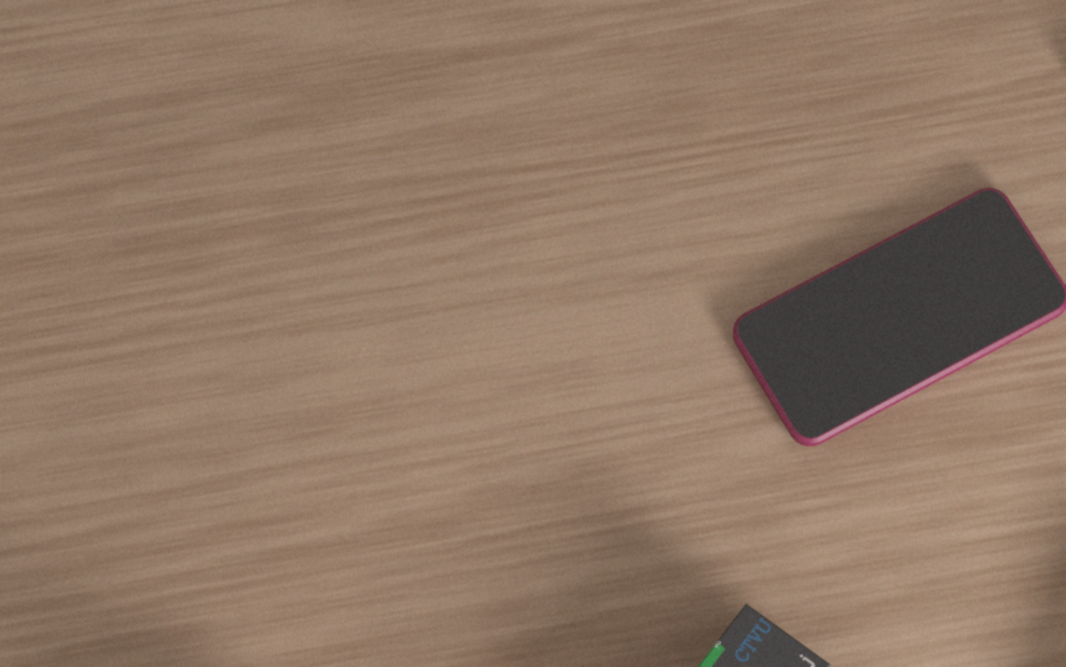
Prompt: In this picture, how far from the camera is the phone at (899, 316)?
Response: 118.8 centimeters.

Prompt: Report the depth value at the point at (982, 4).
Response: 124.8 centimeters.

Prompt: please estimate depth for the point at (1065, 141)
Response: 122.2 centimeters.

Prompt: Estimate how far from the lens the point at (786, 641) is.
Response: 111.1 centimeters.

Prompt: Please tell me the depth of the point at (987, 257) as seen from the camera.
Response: 119.6 centimeters.

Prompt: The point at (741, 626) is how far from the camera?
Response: 111.5 centimeters.

